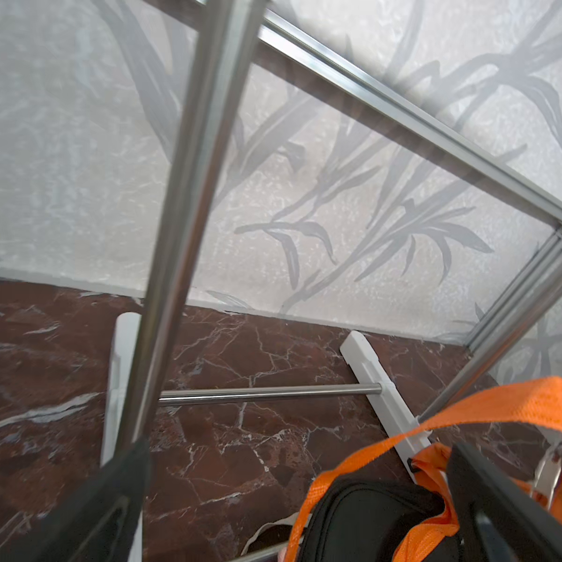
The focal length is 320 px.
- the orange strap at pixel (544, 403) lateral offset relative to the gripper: Right by 0.10 m
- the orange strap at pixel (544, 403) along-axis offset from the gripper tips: 0.03 m
